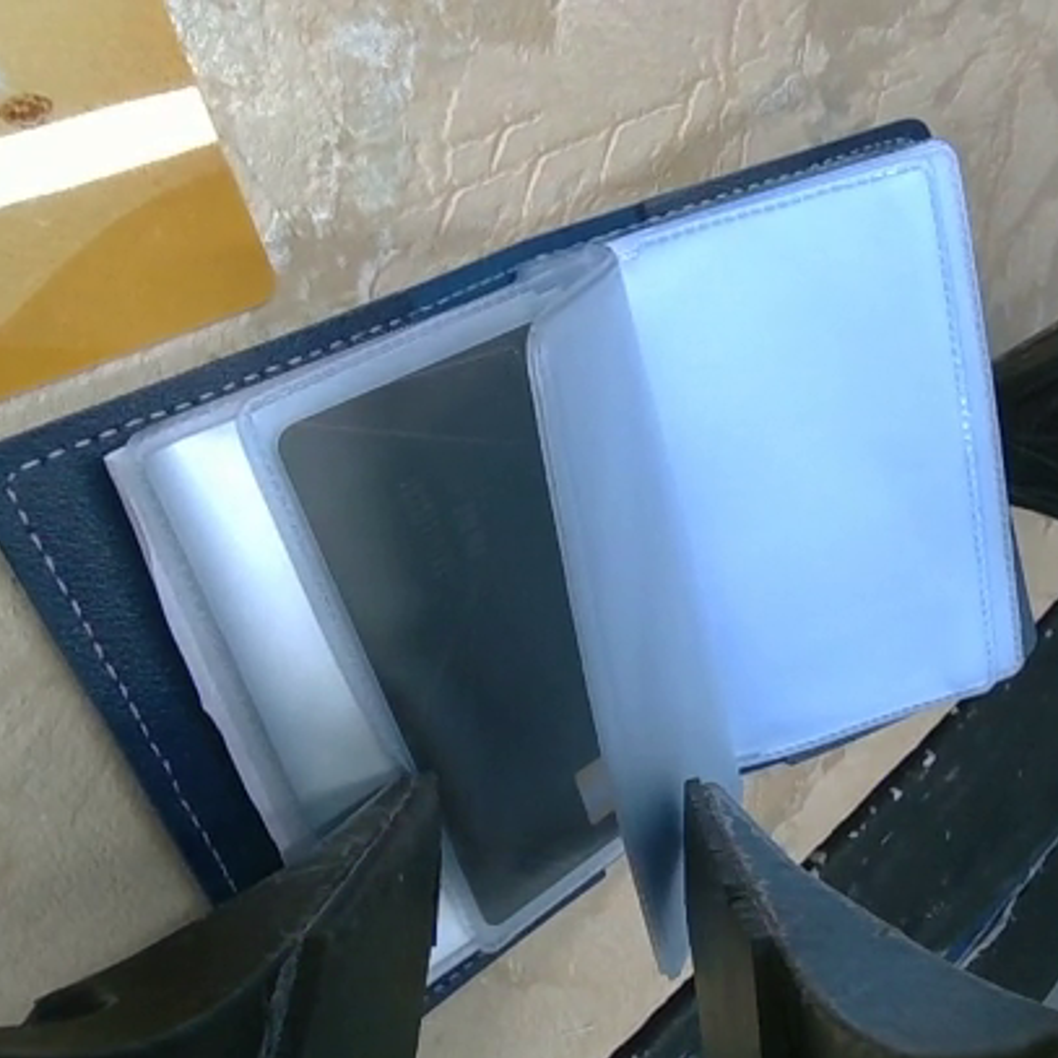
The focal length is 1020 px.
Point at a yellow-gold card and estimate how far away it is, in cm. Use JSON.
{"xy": [6, 206], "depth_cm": 11.0}
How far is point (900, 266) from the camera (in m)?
0.159
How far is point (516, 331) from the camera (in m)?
0.140
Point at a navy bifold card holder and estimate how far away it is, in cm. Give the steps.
Pixel: (617, 513)
Edges: (140, 781), (999, 452)
Size in pixels = sqrt((999 - 140)^2 + (781 - 452)^2) = 920 px
Physical size: about 14.6 cm
Distance = focal length * physical size / size in pixels = 1020 * 14.6 / 920 = 16.2 cm
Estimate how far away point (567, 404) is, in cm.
14.1
